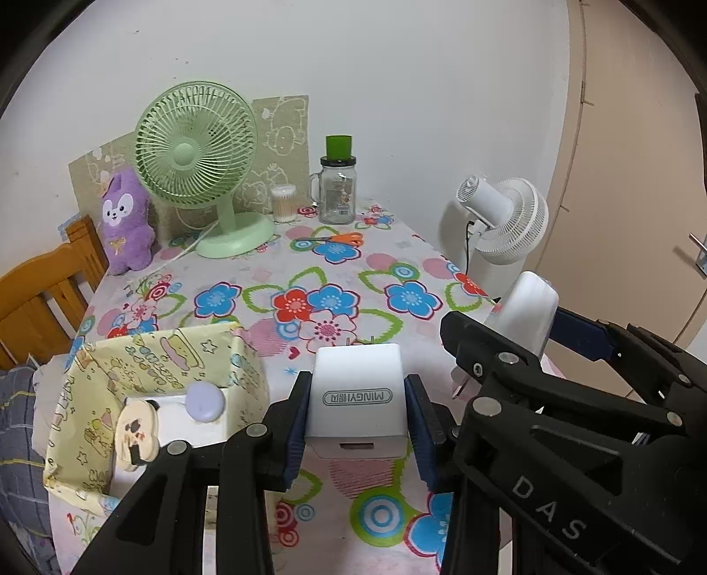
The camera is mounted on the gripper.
<question>Would the white adapter go between two walls 0.07 meters apart?</question>
<answer>yes</answer>
<question>Estimate depth: the white adapter. [m]</question>
<answer>0.094 meters</answer>
<question>Say how far the yellow cartoon-print box @ (155, 360) is from the white adapter @ (357, 418). [m]</question>
<answer>0.215 meters</answer>
